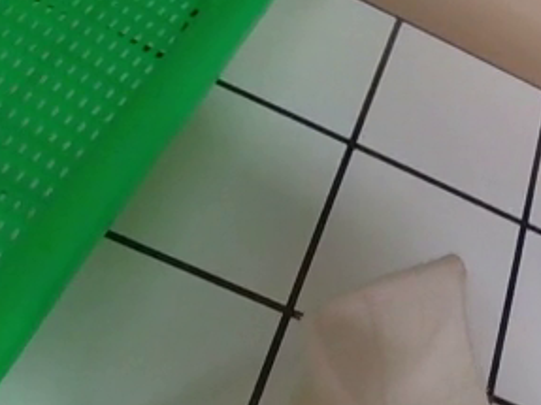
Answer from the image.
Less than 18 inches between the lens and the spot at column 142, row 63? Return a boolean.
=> true
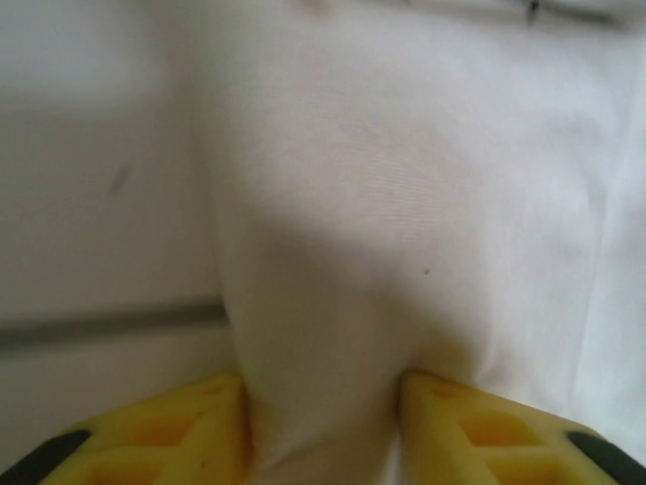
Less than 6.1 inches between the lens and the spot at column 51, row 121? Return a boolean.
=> true
